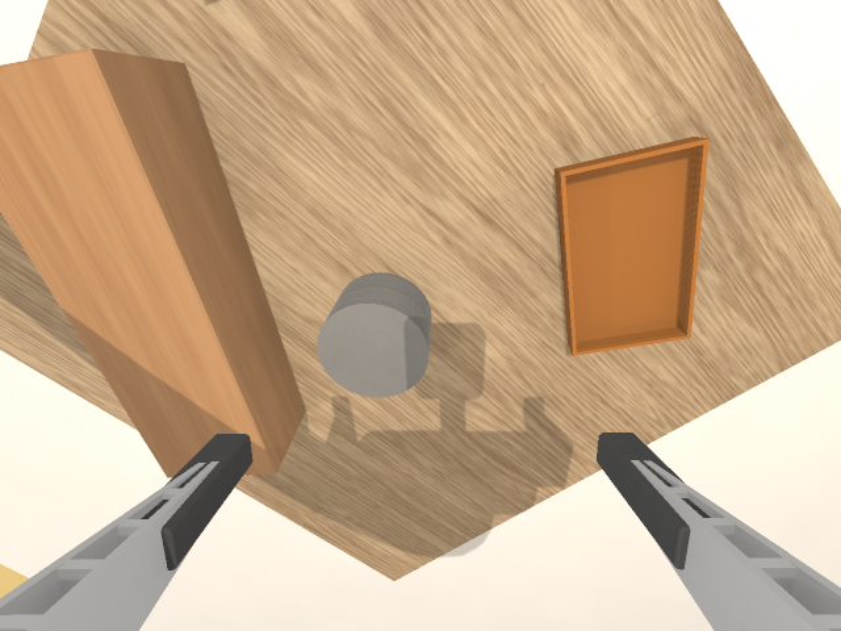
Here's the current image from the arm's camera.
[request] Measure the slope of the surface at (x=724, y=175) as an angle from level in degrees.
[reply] 0°
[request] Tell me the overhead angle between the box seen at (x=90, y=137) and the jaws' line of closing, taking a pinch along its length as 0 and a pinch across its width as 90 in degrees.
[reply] 83°
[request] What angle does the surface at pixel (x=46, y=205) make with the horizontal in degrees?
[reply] 0°
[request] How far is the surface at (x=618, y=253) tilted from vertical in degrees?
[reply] 90°
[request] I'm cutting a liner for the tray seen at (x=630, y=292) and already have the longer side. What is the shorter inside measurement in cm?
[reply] 5.3 centimeters
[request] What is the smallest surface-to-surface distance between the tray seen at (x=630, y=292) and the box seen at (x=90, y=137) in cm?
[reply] 15.0 centimeters
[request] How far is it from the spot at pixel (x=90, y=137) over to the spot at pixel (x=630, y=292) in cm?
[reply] 23.0 centimeters
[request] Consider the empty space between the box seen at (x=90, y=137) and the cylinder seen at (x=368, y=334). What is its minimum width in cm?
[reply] 3.5 centimeters
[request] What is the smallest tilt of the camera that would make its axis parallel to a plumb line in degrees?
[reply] 28°
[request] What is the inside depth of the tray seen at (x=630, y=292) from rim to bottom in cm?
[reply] 0.9 centimeters
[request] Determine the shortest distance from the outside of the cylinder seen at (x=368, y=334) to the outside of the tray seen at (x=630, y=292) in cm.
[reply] 6.9 centimeters
